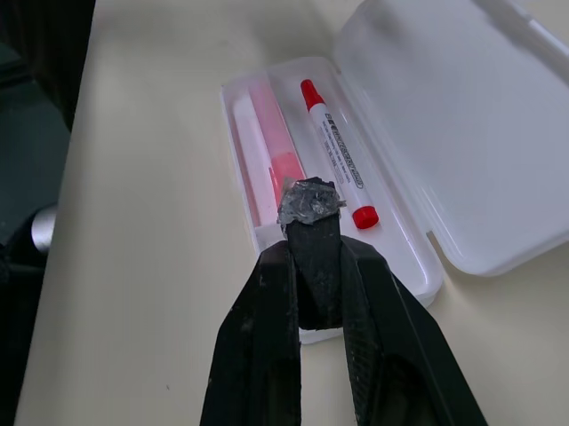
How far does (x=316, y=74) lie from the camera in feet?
0.872

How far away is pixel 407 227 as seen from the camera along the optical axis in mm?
195

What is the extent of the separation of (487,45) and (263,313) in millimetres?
175

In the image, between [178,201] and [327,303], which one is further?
[178,201]

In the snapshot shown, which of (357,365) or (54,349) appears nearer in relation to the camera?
(357,365)

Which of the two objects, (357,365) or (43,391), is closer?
(357,365)

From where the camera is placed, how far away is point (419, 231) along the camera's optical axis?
19.0 centimetres

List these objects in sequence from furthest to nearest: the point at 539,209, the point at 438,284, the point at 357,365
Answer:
the point at 438,284, the point at 539,209, the point at 357,365

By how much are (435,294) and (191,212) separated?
0.492 feet

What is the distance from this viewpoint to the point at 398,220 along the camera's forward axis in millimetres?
198

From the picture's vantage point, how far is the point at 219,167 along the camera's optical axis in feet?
0.789

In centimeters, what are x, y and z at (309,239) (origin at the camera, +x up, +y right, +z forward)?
(-0.7, 0.8, 9.0)

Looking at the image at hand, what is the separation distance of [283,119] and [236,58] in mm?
89

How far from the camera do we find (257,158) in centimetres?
23.8

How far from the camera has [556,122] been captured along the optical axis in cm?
13.9

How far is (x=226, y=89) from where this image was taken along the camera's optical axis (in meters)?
0.273

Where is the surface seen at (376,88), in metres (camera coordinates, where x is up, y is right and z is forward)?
(0.085, 0.066, 0.237)

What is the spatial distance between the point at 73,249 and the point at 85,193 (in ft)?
0.144

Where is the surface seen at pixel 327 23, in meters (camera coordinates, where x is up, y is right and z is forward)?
(0.161, 0.041, 0.296)

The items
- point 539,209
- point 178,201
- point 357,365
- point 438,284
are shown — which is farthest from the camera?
point 178,201

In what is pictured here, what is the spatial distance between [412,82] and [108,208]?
211 mm

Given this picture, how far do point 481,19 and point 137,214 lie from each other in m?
0.225

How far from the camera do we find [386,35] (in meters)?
0.226
